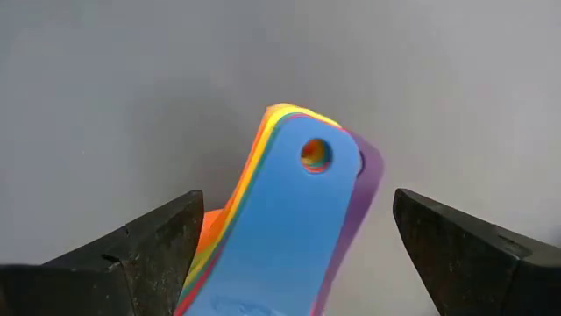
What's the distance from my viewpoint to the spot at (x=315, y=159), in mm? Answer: Maybe 111 mm.
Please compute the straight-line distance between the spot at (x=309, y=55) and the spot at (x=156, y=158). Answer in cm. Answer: 10.0 cm or so.
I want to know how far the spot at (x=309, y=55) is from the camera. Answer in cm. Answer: Estimated at 15.1 cm.
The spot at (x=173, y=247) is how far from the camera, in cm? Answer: I'd estimate 8.0 cm.
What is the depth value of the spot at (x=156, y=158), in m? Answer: Close to 0.158 m.
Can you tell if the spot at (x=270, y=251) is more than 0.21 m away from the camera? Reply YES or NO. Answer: NO
